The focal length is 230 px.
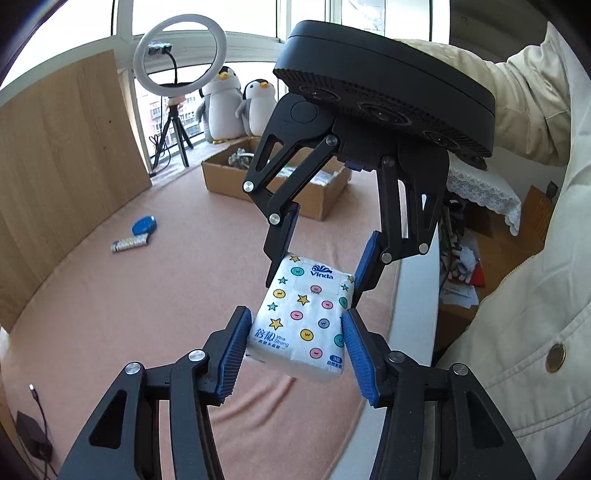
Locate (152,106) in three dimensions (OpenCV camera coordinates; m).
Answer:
(-0.435, -0.436, 0.475)

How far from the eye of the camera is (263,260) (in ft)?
0.939

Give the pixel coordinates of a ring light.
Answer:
(180,52)

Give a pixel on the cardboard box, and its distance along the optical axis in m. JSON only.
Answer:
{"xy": [318, 199], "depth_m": 0.322}

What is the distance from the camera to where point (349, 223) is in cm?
34.2

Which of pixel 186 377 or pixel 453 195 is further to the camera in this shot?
pixel 453 195

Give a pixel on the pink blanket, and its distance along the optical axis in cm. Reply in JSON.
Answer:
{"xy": [148, 295], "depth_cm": 24.0}

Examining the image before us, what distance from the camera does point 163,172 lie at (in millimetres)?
519

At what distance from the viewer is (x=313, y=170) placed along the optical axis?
0.131 m

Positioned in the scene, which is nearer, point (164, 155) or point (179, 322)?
point (179, 322)

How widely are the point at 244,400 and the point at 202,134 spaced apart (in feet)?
2.752

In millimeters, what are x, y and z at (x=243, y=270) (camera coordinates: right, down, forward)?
(-66, 23, 275)

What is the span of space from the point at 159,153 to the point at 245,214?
41.5 centimetres

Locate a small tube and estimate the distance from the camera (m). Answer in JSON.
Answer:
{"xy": [130, 244], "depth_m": 0.298}

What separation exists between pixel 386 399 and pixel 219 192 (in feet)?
1.398

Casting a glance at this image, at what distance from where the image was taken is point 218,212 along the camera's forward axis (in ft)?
1.205

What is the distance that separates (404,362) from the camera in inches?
2.77

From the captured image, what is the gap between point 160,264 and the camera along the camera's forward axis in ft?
0.915

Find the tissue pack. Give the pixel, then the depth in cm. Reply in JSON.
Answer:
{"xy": [307, 318], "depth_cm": 11.9}

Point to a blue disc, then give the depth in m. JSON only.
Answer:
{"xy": [145, 225], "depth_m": 0.325}

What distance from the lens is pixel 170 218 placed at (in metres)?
0.357

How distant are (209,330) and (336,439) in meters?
0.162

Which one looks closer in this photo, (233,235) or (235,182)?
(233,235)
